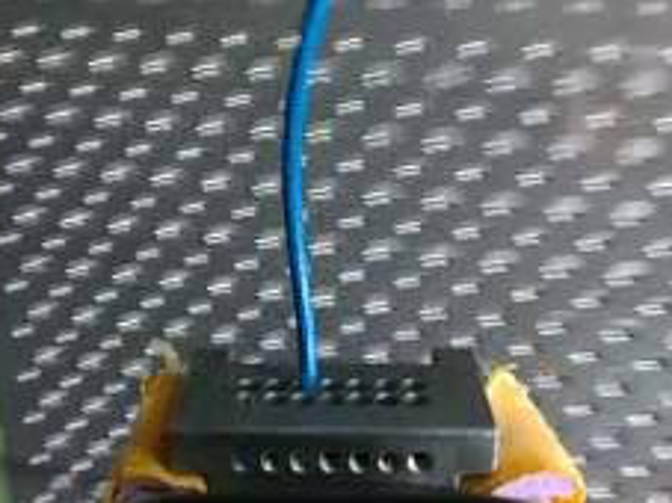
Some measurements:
i need the depth for pixel (501, 107)
1. 28.5 cm
2. 18.0 cm
Answer: 1
How much distance separates the camera from the black connector at pixel (338, 415)?
1. 7.2 cm
2. 10.9 cm
Answer: 2
Where along the depth axis is pixel (478, 433), counting from the camera?
1. 10.8 cm
2. 7.2 cm
3. 16.1 cm
Answer: 1
Say whether pixel (552, 403) is located less than 39 cm from the camera that shot this.
1. Yes
2. No
Answer: 1
how far between the black connector at pixel (338, 415) and pixel (501, 107)
1. 38.4 cm
2. 10.0 cm
3. 5.1 cm
4. 19.5 cm
Answer: 4
distance from camera to pixel (439, 445)?
1. 10.8 cm
2. 49.9 cm
3. 23.2 cm
4. 5.0 cm
Answer: 1
From this vantage point, how far off is pixel (489, 42)?
1. 28.0 cm
2. 48.4 cm
Answer: 1
